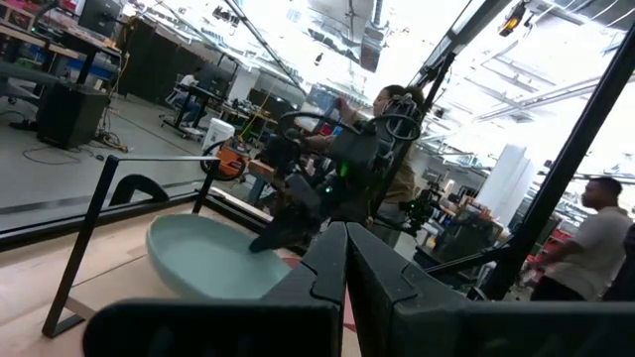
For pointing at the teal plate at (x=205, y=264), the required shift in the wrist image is down.
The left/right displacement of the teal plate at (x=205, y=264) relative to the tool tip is 5.8 inches left.
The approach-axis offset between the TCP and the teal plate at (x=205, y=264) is 9.1 inches.
